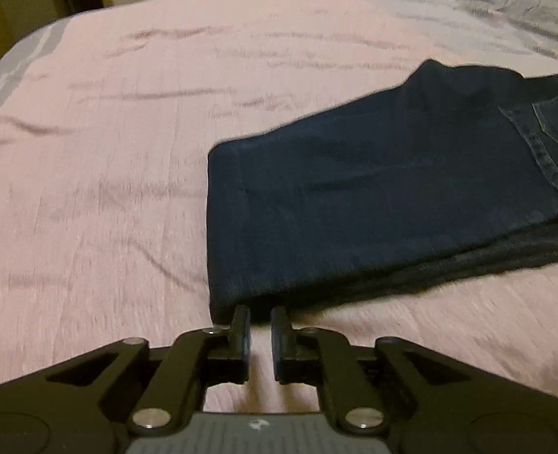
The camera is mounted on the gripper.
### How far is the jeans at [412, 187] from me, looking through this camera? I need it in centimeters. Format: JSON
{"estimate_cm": 24.3}

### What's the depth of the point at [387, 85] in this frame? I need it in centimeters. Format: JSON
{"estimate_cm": 42.6}

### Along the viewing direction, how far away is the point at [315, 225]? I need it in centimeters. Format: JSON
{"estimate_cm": 22.9}

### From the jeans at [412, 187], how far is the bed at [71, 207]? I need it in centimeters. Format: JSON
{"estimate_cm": 29.1}

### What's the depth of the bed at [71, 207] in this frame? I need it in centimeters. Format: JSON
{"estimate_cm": 30.0}

